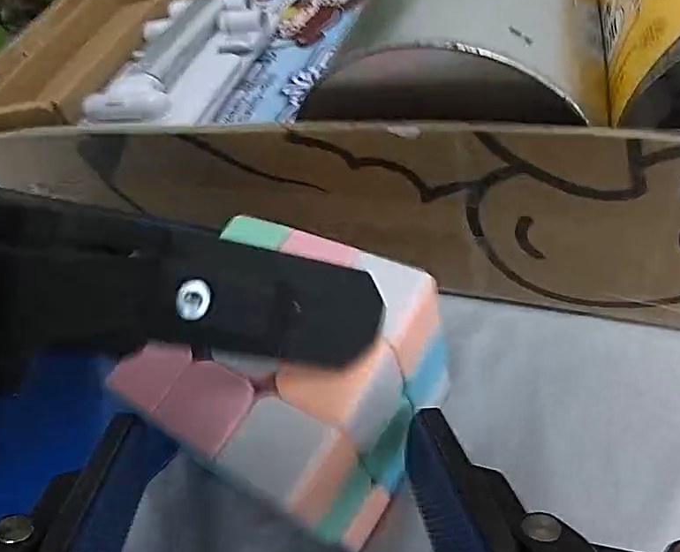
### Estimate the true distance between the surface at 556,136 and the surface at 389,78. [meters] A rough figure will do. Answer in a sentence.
Between the surface at 556,136 and the surface at 389,78, the distance is 0.05 meters.

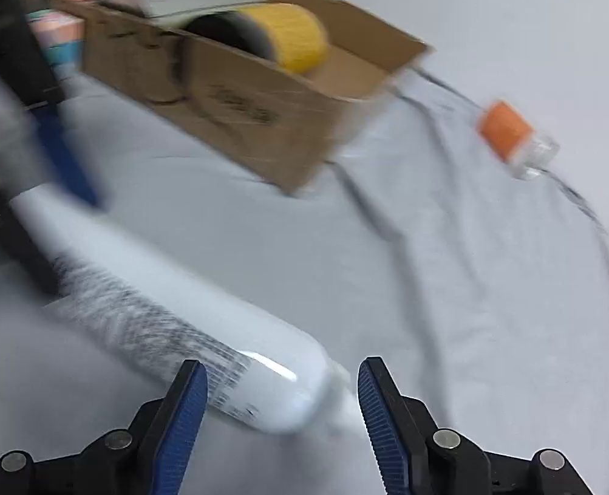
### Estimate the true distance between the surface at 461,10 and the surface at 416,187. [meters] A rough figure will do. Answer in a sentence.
Between the surface at 461,10 and the surface at 416,187, the distance is 0.42 meters.

